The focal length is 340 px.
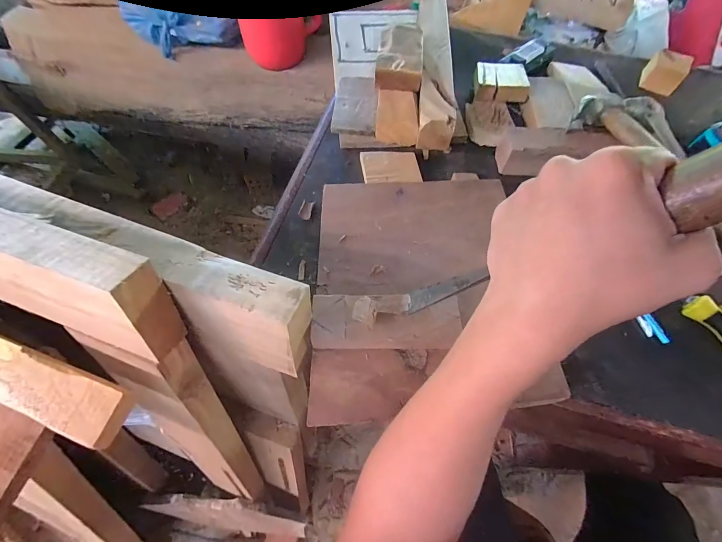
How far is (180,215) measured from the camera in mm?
1246

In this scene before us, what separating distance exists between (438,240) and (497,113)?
0.24 metres

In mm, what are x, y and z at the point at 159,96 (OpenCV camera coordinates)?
(-550, -475, 928)

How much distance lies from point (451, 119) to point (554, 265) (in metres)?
0.31

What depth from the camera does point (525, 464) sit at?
89.3 centimetres

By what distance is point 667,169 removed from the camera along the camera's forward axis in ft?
0.51

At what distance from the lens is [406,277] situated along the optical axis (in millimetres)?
349

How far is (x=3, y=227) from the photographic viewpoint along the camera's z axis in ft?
0.79

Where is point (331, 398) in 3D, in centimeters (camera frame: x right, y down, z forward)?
(-2.6, 11.0, 29.5)

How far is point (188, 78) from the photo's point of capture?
85.1 centimetres

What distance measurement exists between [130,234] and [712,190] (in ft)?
1.16

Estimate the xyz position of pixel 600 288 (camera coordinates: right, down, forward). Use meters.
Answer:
(0.108, 0.008, 0.154)

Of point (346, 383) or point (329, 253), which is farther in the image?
point (329, 253)

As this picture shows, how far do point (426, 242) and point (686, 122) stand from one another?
64.3 cm

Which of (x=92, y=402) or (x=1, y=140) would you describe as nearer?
(x=92, y=402)

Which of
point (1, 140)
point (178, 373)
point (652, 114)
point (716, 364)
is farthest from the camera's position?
point (1, 140)

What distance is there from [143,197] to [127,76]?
1.538 ft

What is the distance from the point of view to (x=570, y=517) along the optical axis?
2.677ft

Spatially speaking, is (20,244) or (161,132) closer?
(20,244)

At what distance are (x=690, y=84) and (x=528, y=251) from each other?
74.2 centimetres

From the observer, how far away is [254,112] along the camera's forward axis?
35.48 inches

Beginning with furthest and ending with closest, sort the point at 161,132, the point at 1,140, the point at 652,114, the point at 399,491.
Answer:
the point at 1,140 > the point at 161,132 > the point at 652,114 > the point at 399,491

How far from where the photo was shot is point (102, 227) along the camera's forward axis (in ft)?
0.89
